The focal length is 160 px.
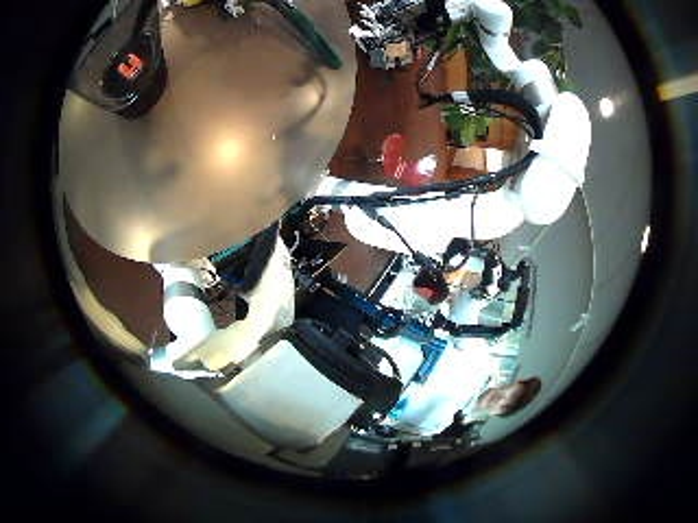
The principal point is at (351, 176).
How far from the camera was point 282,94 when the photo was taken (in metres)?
0.332

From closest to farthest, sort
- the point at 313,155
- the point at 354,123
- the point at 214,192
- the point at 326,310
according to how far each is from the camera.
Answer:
the point at 214,192, the point at 313,155, the point at 326,310, the point at 354,123

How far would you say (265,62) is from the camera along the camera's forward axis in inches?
11.07

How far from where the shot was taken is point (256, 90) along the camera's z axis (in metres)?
0.285

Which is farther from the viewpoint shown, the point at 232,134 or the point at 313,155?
the point at 313,155

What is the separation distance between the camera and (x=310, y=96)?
390 mm

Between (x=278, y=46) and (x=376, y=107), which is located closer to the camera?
(x=278, y=46)

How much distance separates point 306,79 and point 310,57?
65mm

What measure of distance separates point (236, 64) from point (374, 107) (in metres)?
1.861

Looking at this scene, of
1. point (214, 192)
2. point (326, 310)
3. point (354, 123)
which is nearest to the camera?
point (214, 192)

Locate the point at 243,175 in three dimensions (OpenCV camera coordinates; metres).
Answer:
(-0.221, -0.003, 0.299)

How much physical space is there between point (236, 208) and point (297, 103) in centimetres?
27.4

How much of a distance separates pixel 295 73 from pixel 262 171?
24.4cm

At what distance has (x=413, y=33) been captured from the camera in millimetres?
279

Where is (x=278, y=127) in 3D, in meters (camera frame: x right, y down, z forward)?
(-0.164, -0.110, 0.342)

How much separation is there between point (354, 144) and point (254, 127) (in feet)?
4.889

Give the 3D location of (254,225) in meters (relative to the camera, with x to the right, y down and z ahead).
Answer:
(-0.218, 0.109, 0.329)

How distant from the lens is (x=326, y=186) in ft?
1.515

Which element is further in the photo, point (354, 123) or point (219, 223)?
point (354, 123)

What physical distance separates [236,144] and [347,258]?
6.908 ft

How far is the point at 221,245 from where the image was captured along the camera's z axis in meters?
0.272

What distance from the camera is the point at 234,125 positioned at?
26.9 cm

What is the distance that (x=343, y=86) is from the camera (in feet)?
1.532
